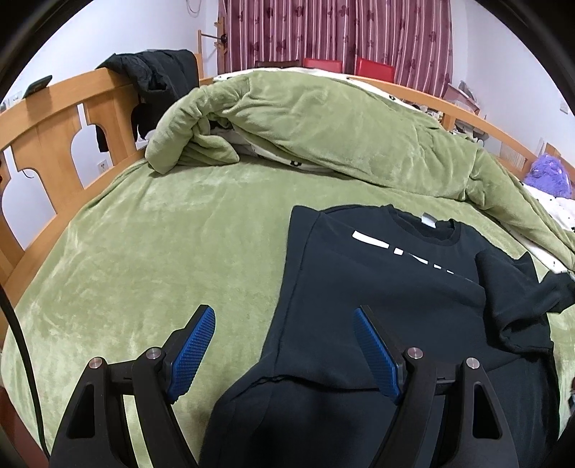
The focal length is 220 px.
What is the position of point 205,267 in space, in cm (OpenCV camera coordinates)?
(-11.1, 2.4, 29.8)

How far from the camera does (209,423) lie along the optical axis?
133mm

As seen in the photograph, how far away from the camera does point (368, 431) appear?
143 mm

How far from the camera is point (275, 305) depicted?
0.852ft

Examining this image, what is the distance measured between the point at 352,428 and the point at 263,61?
2400 mm

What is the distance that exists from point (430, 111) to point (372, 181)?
1.347 meters

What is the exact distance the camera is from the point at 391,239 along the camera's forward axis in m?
0.329

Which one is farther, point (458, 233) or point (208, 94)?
point (208, 94)

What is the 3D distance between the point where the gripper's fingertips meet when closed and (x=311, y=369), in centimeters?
8.9

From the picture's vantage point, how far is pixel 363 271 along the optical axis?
0.917 feet

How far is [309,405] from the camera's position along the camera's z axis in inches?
6.48

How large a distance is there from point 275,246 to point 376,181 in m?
0.313

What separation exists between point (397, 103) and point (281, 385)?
82.7 centimetres

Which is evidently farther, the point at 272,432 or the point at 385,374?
the point at 272,432

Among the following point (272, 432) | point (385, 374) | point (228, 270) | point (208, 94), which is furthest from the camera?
point (208, 94)

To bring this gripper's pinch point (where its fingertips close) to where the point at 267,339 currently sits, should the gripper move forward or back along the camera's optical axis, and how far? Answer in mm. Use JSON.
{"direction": "forward", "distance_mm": 81}

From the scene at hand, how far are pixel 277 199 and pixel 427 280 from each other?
0.997ft

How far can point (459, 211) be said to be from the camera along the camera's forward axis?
416 millimetres

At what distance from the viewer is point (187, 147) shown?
529mm

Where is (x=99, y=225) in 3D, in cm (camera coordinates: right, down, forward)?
(-42.4, -5.7, 37.6)

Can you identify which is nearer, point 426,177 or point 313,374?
point 313,374

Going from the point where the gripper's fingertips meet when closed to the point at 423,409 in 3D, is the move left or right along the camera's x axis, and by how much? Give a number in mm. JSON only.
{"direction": "right", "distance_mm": 42}

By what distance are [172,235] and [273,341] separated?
259 millimetres

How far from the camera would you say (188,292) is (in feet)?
0.874

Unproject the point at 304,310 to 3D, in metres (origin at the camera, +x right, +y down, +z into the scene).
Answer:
(0.022, 0.065, 0.236)

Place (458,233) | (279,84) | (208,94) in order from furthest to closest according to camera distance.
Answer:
(279,84), (208,94), (458,233)

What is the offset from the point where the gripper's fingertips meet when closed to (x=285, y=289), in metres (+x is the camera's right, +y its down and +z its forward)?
(0.002, 0.011, 0.124)
